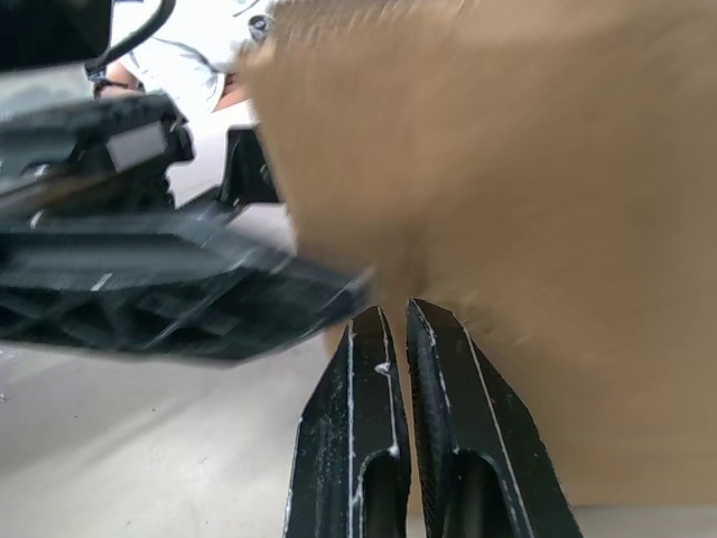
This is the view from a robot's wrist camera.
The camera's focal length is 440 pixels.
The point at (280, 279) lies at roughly seventy-eight millimetres from the camera.
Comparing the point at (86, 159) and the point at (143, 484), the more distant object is the point at (143, 484).
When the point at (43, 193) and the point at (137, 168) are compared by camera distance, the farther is the point at (137, 168).
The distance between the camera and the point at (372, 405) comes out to sixty-four millimetres.
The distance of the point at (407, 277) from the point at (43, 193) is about eighty-one millimetres.
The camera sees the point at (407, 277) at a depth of ninety millimetres.
